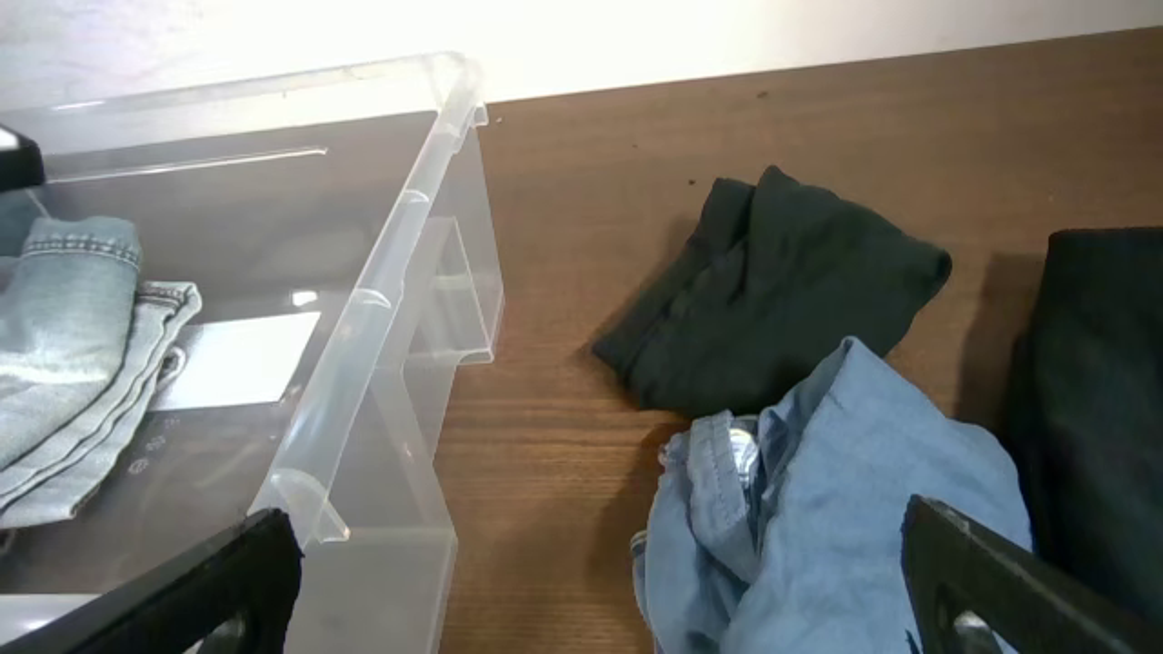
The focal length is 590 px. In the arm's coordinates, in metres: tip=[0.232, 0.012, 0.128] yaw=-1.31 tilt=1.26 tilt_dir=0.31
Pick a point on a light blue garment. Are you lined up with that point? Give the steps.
Light blue garment: pixel (854, 475)
Where the gripper would land if lowered vertically: below the picture
Gap right in the picture ≈ 0.080 m
Gap up in the picture ≈ 0.062 m
Picture right, in the arm's axes = (cos(yaw), sin(yaw)) = (cos(-1.31), sin(-1.31)) = (0.258, -0.966)
Picture up, in the arm's axes = (-sin(yaw), cos(yaw)) = (0.966, 0.258)
Move = gap right × picture right + gap up × picture up = 0.080 × (0.258, -0.966) + 0.062 × (0.966, 0.258) = (0.081, -0.061) m
Goal = tip + move = (0.232, 0.012) + (0.081, -0.061) = (0.313, -0.049) m
Length of the move = √(0.081² + (-0.061)²) = 0.101 m
Lined up (within 0.02 m)? 0.101 ≥ 0.02, so no
